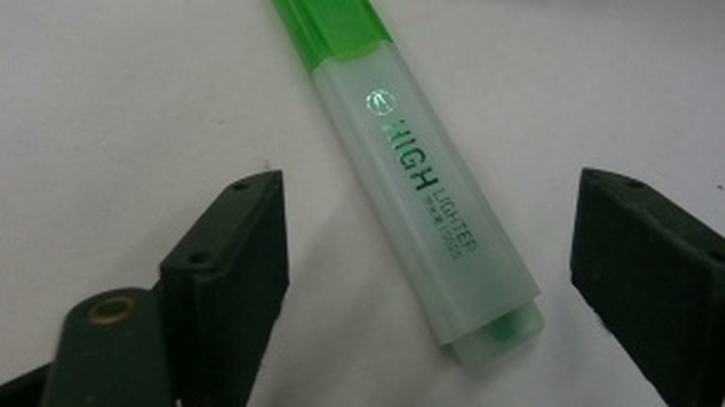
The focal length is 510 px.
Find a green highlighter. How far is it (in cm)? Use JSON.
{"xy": [476, 288], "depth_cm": 11.1}
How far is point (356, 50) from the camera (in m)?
0.13
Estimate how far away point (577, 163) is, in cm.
14.5
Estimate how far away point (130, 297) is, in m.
0.07
